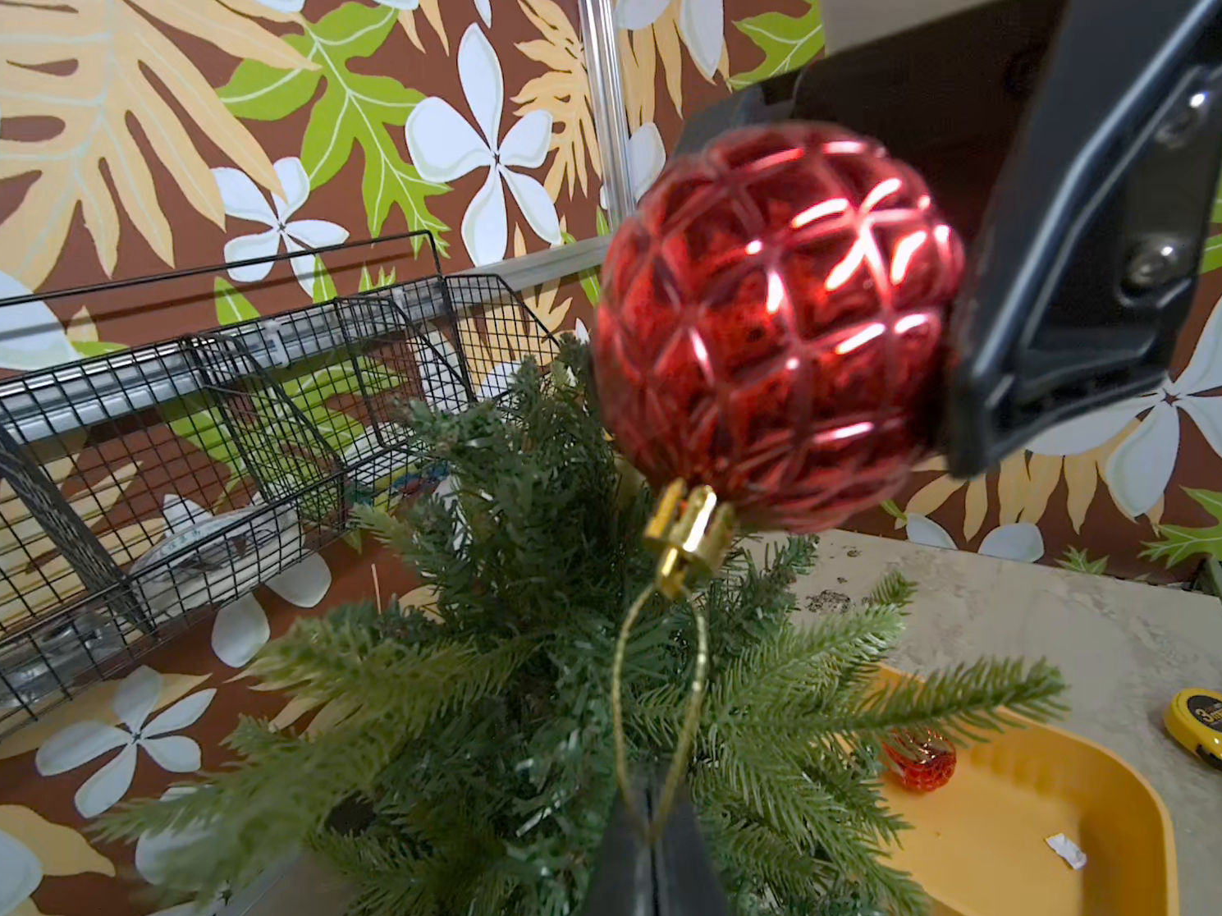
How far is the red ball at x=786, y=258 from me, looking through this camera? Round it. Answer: About 6 cm
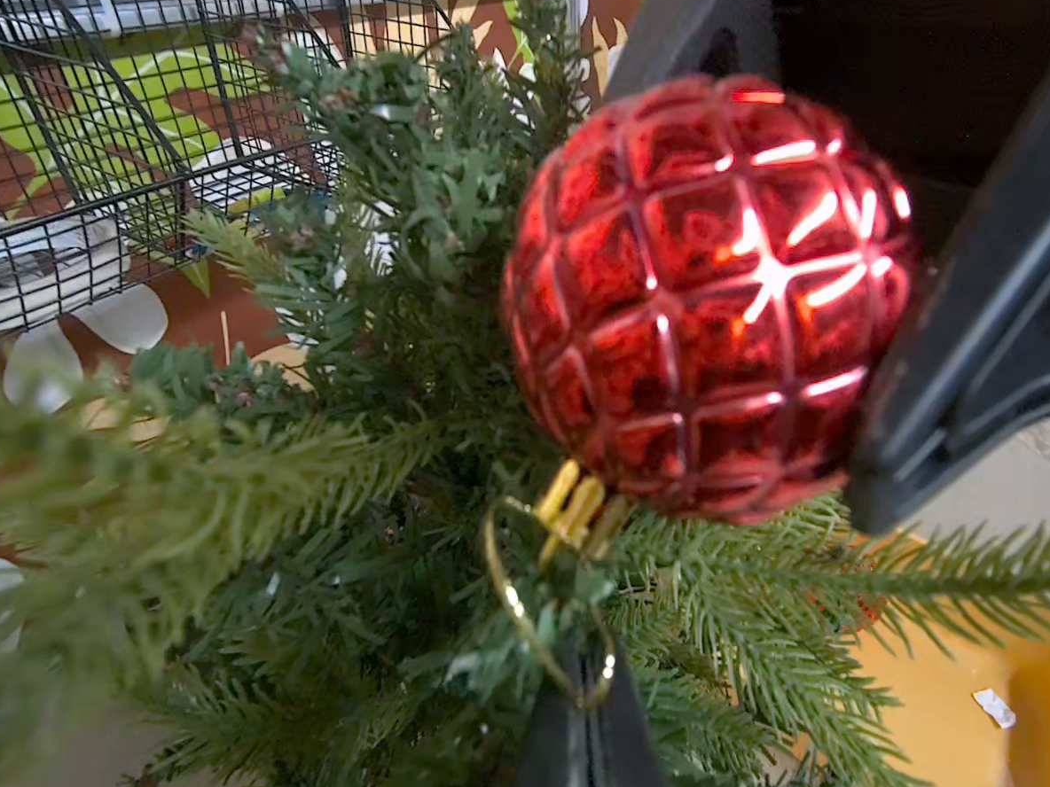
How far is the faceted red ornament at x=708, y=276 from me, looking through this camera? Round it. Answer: About 6 cm
